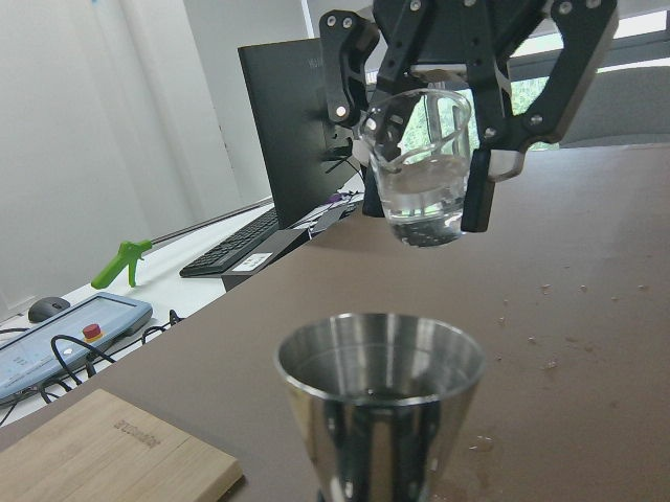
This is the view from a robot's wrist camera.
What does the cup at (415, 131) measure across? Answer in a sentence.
To grasp the cup at (415, 131), the gripper must open about 4 cm.

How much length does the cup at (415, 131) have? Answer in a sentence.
The true length of the cup at (415, 131), not its pixel size, is 7 cm.

